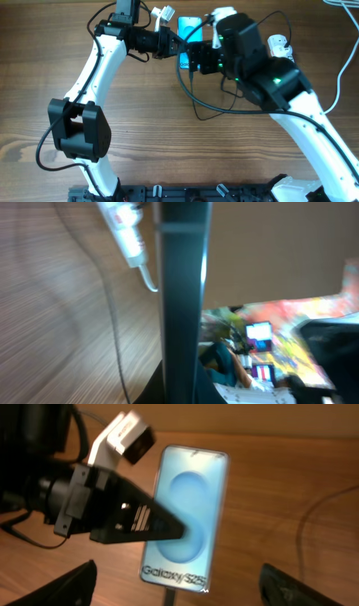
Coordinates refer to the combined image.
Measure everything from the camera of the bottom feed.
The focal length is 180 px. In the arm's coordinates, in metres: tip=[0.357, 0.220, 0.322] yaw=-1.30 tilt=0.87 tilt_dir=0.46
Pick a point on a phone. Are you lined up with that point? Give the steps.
Phone: at (191, 488)
Spot straight below the gripper: (198, 578)
Gap right in the picture ~ -0.001 m
Gap up in the picture ~ 0.082 m
Picture right, in the arm's axes = (cos(yaw), sin(yaw)) = (cos(-1.30), sin(-1.30)) = (0.267, -0.964)
Picture up, in the arm's axes = (-sin(yaw), cos(yaw)) = (0.964, 0.267)
Move = gap right * picture right + gap up * picture up = -0.001 * (0.267, -0.964) + 0.082 * (0.964, 0.267) = (0.079, 0.023) m
New position = tip + move = (0.357, 0.220) + (0.079, 0.023) = (0.436, 0.243) m
Length of the move = sqrt(0.079**2 + 0.023**2) = 0.082 m
Lined up (within 0.02 m)? 0.082 >= 0.02, so no
